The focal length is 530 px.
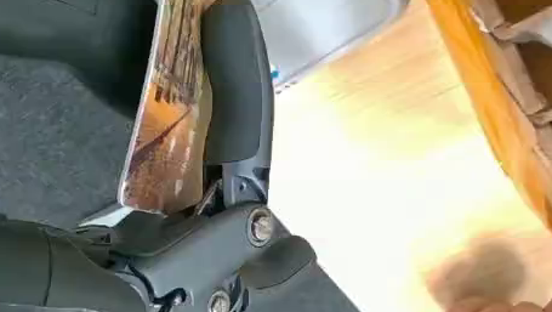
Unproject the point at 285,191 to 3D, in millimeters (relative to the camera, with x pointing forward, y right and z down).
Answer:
(299, 4, 19)

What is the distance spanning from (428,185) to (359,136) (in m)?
0.06

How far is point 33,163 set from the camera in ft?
3.92

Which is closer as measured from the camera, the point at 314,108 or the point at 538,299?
the point at 314,108

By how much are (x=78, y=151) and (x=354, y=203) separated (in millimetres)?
1004

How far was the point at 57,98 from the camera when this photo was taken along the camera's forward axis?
3.522 ft

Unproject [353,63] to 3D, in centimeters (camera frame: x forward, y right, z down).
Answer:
(24.1, 3.4, -4.2)

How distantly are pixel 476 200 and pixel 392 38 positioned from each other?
14.2 cm

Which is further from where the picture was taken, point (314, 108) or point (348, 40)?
point (314, 108)

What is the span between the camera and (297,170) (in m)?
0.29

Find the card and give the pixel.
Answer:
(180, 37)

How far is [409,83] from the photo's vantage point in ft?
0.84

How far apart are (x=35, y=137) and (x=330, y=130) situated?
1.04 metres

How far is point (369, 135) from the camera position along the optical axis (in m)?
0.28

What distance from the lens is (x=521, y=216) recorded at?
0.35 m

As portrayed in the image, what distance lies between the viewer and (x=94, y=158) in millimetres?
1204

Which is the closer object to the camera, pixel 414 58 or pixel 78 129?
pixel 414 58

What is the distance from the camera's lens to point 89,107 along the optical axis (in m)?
1.10
